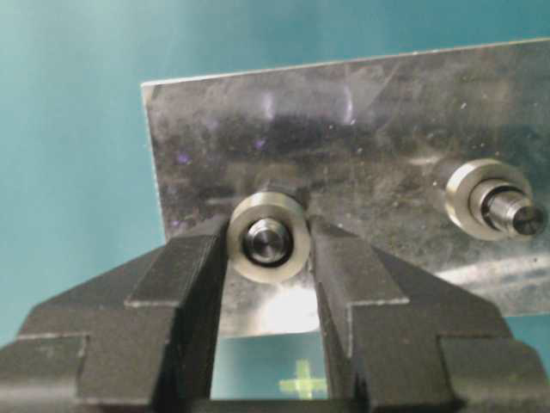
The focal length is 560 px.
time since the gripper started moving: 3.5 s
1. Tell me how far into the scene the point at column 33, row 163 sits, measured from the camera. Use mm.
234mm or so.
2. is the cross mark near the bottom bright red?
no, it's yellow-green
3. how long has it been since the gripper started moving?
it's been 3.5 seconds since the gripper started moving.
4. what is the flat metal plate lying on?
a teal surface
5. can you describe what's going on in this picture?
a shiny rectangular metal plate with two round metal posts sits on a teal surface. two dark gripper fingers reach in from the bottom, on either side of a silver ring around one of the posts. there's also a small yellow-green cross mark on the surface near the bottom.
